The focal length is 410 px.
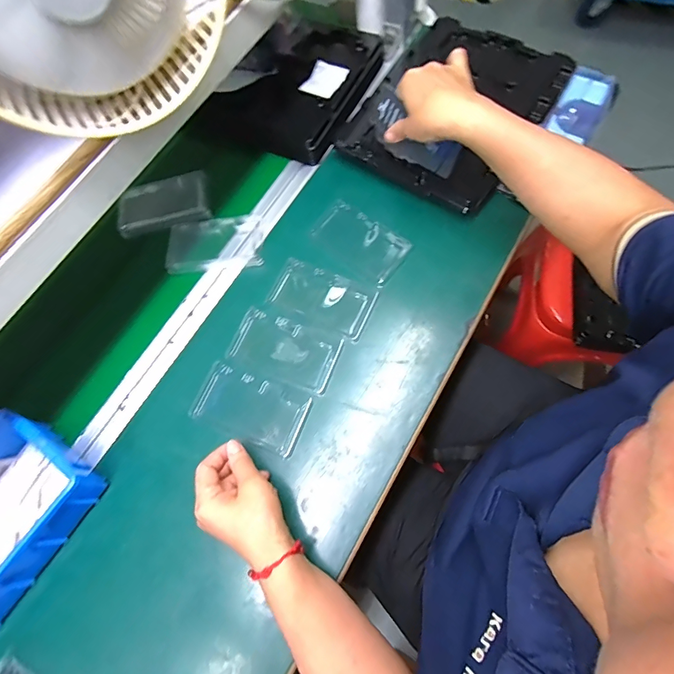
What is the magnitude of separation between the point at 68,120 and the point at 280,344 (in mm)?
286

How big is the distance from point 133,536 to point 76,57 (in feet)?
1.442

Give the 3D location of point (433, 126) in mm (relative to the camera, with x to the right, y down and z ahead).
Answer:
(102, -223, 432)

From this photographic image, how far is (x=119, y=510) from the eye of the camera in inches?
17.87

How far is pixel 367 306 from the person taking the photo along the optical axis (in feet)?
1.664

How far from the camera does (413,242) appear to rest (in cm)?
53.6

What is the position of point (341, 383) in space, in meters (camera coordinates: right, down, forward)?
(0.005, 0.054, 0.477)

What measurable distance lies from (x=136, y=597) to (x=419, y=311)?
1.429ft

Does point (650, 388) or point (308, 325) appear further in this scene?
point (308, 325)

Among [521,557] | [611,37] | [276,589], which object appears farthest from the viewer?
[611,37]

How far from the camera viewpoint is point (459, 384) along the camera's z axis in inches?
25.73

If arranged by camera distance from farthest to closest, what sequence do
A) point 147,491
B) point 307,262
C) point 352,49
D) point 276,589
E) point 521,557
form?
point 352,49 > point 307,262 > point 147,491 > point 276,589 > point 521,557

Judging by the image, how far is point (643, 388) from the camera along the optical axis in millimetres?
257

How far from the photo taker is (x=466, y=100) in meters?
0.412

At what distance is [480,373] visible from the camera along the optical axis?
2.080ft

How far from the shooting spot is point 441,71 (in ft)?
1.416

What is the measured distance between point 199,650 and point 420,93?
612 mm

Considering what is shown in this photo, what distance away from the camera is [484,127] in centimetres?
40.1

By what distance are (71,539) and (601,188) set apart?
652 millimetres

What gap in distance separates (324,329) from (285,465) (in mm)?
164

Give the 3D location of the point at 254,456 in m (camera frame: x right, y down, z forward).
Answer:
(-0.091, 0.131, 0.451)

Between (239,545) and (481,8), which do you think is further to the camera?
(481,8)

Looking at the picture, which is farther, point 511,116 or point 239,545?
point 511,116
